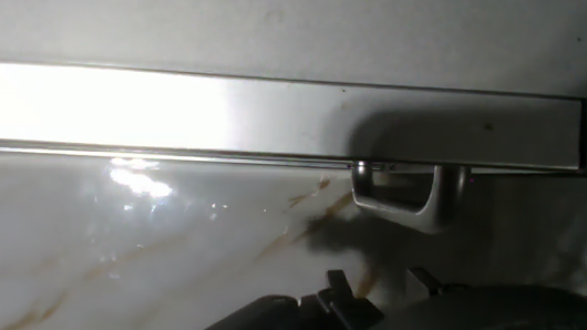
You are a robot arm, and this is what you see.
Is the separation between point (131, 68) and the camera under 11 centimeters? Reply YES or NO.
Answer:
NO
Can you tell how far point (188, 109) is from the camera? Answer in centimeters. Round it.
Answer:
15 centimeters
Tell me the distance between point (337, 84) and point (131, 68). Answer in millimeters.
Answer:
63 millimeters
